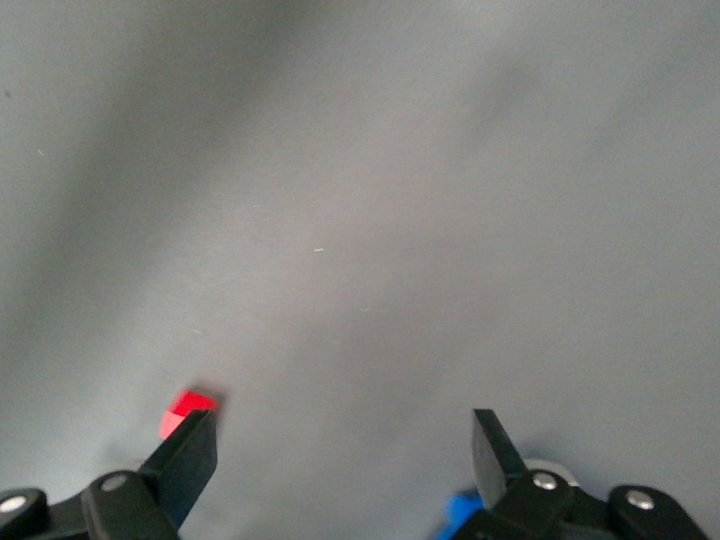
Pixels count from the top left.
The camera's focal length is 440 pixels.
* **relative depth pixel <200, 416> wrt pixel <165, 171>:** -20.6 cm.
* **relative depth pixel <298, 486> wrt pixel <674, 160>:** 12.5 cm.
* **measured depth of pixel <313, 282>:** 37.6 cm.
